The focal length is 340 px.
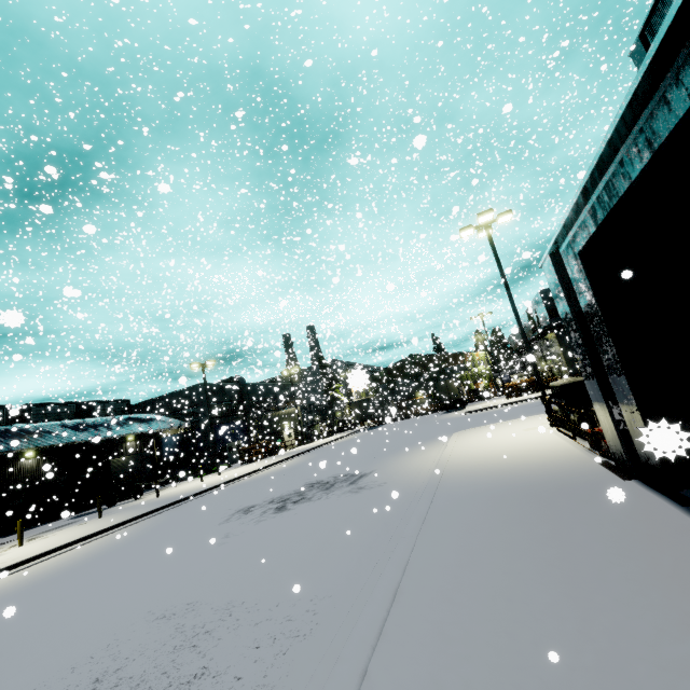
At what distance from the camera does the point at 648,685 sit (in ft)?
8.43

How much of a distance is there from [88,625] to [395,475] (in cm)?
974

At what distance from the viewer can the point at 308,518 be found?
34.3ft

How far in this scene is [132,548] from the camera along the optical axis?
1200 cm

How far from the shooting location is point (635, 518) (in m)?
5.13

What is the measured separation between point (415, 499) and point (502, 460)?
3243 millimetres

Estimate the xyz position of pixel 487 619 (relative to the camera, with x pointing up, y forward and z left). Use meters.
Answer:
(-2.93, 3.69, -1.53)

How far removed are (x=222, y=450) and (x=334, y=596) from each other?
39.5 metres

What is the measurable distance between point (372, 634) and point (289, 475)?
17.9 m

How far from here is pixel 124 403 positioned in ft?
141

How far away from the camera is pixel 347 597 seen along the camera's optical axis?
5.34 meters

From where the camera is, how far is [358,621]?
4137mm

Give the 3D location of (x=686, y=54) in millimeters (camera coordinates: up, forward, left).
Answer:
(2550, 3027, -2994)

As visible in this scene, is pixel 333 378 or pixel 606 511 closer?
pixel 606 511

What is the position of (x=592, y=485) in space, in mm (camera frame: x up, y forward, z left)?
(-2780, 6816, -4889)

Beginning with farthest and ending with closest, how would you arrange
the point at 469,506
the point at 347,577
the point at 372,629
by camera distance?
the point at 469,506 > the point at 347,577 > the point at 372,629

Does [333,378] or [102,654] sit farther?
[333,378]

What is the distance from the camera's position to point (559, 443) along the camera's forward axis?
11.1m

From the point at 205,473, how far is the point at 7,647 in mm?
29628

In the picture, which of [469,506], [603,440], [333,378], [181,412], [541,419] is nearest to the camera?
[469,506]

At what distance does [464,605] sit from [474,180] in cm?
953

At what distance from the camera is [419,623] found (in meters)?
3.88

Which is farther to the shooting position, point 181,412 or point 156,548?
point 181,412
